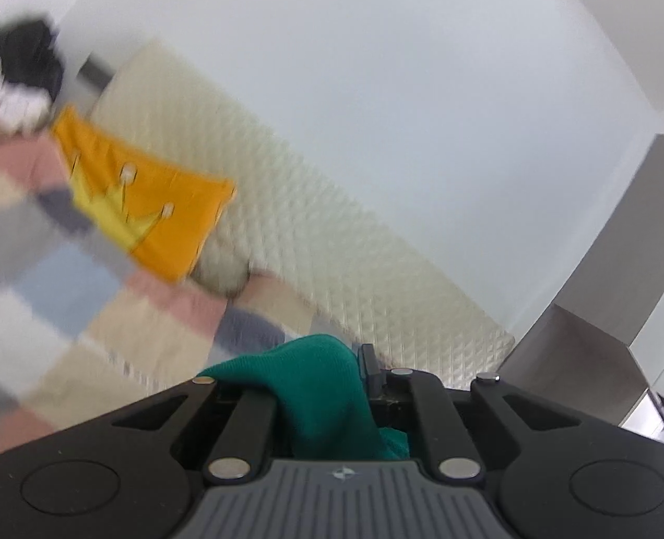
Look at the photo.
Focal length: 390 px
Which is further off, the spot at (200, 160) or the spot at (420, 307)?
The spot at (420, 307).
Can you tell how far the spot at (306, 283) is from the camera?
Roughly 1.32 m.
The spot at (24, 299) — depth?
Roughly 0.53 m.
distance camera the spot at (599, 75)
Roughly 1.35 m.
